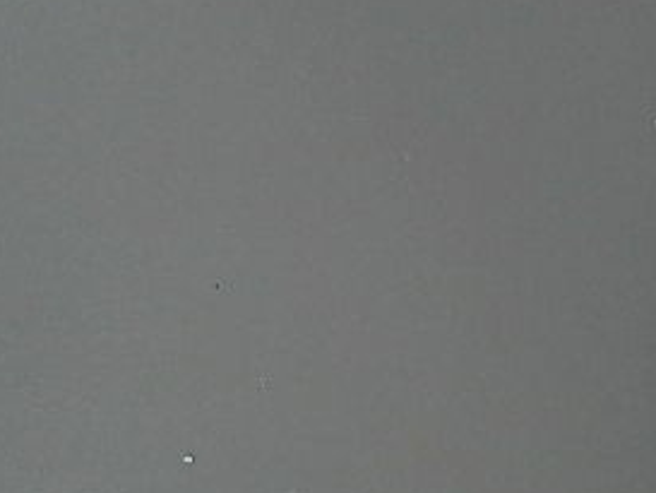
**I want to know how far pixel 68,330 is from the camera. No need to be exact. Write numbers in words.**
Thirty-nine centimetres

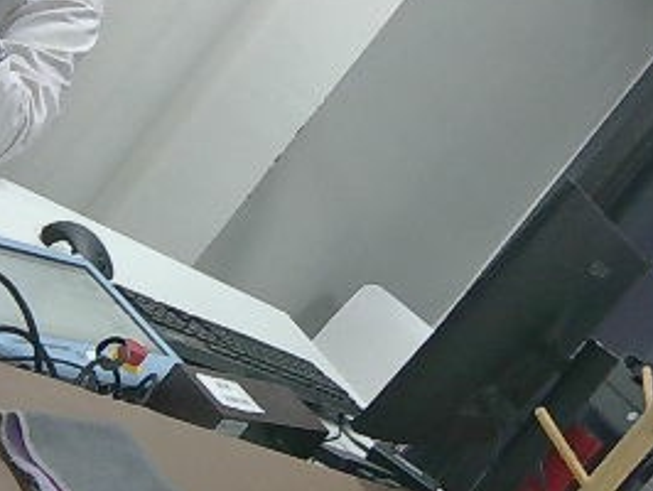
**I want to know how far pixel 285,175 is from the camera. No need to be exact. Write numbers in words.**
Two hundred sixty-four centimetres

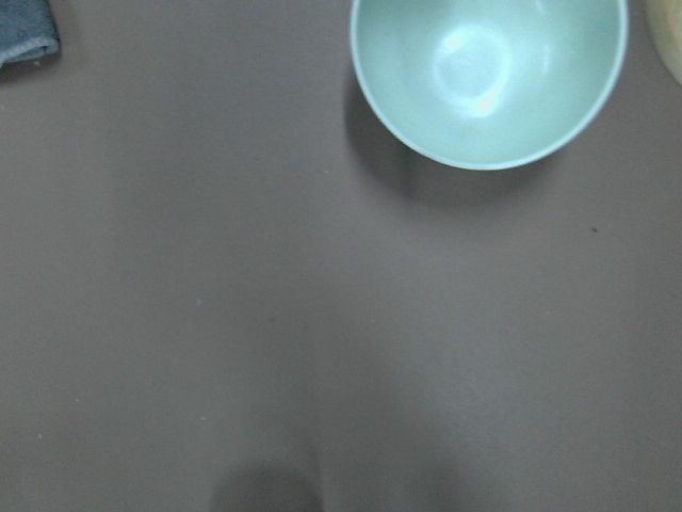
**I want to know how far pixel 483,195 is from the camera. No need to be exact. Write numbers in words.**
Thirty-one centimetres

